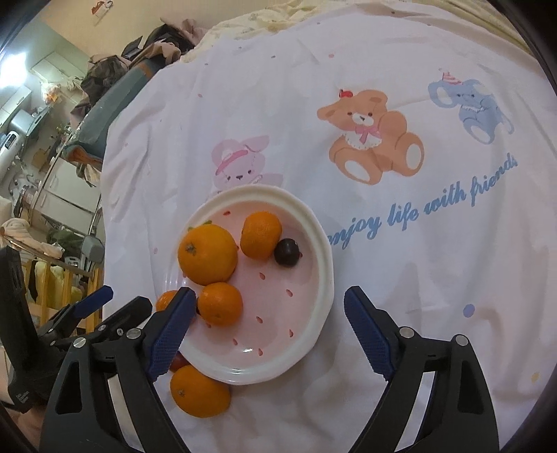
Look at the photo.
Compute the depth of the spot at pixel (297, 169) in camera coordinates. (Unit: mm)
Roughly 224 millimetres.
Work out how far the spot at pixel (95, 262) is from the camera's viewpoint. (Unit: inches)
The camera is 55.1 inches from the spot at pixel (95, 262).
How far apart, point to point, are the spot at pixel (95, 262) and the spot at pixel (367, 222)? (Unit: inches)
Roughly 80.2 inches.
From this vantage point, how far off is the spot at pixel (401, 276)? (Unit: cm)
14.4 centimetres.
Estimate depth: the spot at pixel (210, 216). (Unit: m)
Approximately 0.246 metres.
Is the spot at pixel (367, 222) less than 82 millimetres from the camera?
no
